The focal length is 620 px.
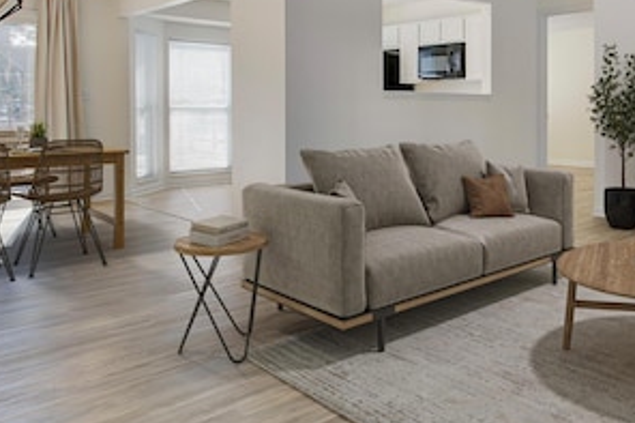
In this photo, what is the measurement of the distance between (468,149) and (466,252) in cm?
108

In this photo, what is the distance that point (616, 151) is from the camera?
577 cm

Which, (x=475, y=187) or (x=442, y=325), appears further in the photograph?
(x=475, y=187)

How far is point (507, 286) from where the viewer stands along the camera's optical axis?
154 inches

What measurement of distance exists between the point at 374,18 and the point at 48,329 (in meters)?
3.18

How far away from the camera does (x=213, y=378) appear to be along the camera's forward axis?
2945 mm

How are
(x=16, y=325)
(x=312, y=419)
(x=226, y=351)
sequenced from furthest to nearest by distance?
(x=16, y=325) > (x=226, y=351) > (x=312, y=419)

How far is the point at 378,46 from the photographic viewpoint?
514cm

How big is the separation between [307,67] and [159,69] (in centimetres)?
447

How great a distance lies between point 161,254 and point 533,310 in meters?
3.01

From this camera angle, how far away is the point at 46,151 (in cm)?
516

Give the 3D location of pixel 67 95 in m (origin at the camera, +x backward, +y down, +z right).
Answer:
(-7.72, -1.38, -2.77)

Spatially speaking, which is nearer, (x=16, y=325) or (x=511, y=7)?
(x=16, y=325)

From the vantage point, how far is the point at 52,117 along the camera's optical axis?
7.68 meters

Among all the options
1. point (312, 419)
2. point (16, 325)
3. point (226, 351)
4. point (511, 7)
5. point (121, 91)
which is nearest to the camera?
point (312, 419)

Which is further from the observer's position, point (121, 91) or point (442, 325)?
point (121, 91)

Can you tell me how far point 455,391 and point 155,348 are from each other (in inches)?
59.3

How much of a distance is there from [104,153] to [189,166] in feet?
12.4

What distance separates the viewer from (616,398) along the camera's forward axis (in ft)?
7.82

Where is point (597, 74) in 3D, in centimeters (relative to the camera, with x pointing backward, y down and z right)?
(-553, -132, 273)

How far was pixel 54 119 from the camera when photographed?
25.2 ft

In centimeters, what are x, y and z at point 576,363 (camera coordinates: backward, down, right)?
(-271, 68, 116)

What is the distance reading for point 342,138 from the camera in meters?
5.07
